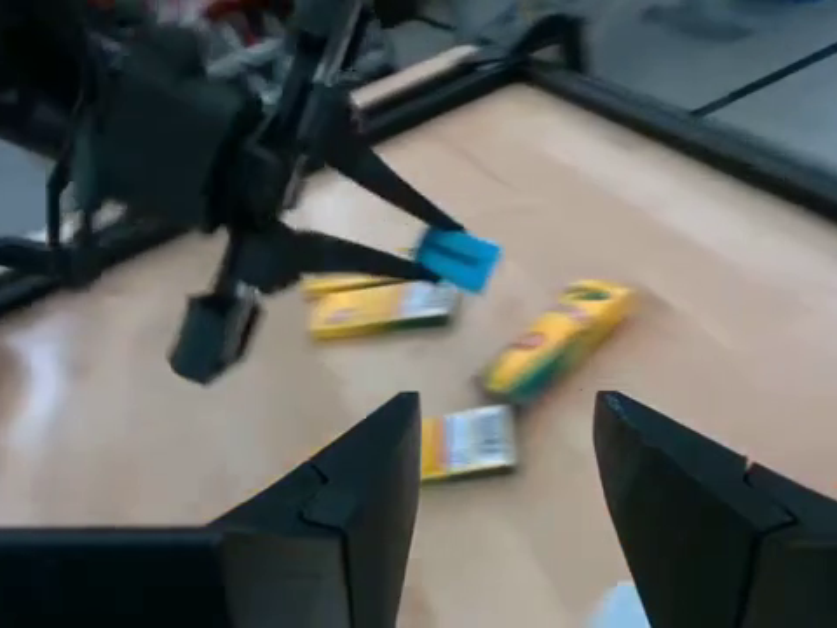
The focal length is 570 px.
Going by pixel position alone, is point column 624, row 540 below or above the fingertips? below
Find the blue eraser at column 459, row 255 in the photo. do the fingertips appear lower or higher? lower
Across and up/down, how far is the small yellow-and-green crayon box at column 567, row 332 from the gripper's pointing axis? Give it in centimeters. right by 5.0 centimeters, down by 5.6 centimeters
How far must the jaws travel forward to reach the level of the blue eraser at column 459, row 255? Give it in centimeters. 14.3 centimeters
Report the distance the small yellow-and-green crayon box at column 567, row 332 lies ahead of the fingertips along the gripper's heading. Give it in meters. 0.179 meters
